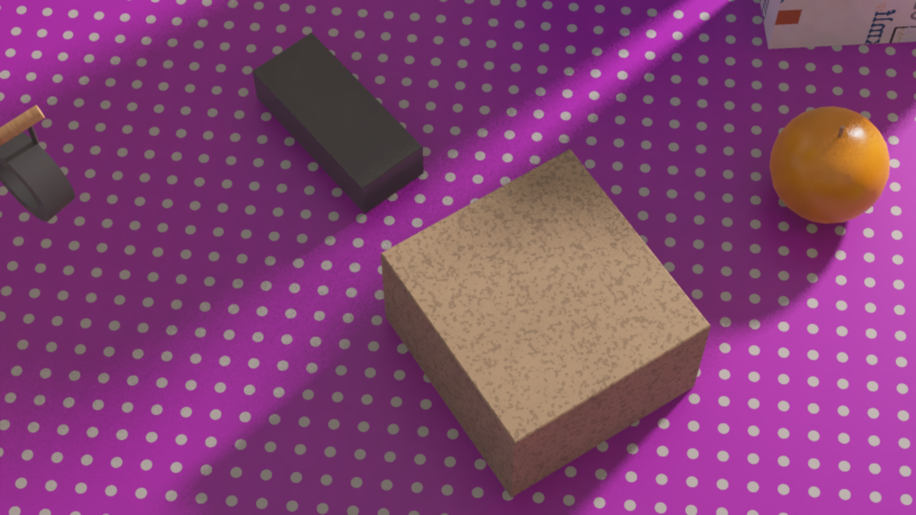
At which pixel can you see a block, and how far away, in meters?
(338, 122), 1.145 meters

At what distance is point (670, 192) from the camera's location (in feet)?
3.799

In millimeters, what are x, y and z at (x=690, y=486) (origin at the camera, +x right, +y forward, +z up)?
(140, 1059, -138)

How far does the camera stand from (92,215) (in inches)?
45.29

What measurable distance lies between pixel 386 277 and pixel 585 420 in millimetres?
148

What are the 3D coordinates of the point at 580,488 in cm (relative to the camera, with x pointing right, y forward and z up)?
(7.4, 105.8, -13.9)

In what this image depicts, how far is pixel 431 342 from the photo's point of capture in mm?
1039

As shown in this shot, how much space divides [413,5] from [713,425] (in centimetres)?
37.0

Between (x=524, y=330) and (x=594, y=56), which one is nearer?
(x=524, y=330)

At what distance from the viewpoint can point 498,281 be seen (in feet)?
3.379

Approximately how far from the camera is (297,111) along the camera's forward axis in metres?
1.150

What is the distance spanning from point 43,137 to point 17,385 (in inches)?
7.20

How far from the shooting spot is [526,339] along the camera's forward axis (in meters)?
1.012

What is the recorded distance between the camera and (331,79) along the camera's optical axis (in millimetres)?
1162

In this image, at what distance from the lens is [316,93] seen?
45.53 inches

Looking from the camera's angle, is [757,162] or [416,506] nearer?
[416,506]

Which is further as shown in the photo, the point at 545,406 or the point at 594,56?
the point at 594,56

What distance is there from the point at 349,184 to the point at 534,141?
0.131 meters
